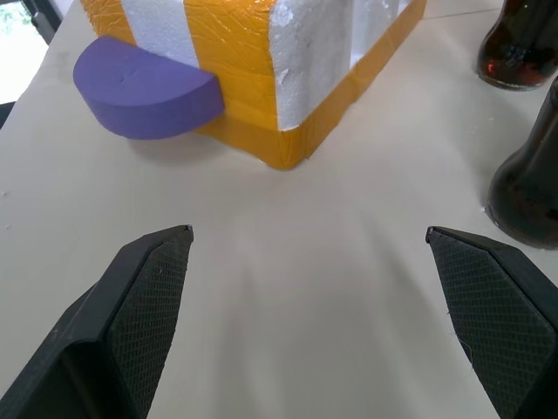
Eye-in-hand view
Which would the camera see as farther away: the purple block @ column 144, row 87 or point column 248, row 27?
The purple block @ column 144, row 87, I'd say.
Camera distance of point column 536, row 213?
Maybe 16.5 centimeters.
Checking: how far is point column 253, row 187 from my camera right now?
The camera is 21.5 centimeters from point column 253, row 187.
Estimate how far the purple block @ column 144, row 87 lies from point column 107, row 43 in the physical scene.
Straight line: 6.1 centimeters.
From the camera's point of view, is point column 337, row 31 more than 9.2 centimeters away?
Yep
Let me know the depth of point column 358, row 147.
22.9 centimeters from the camera.
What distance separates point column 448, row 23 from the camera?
Around 31.0 centimeters.
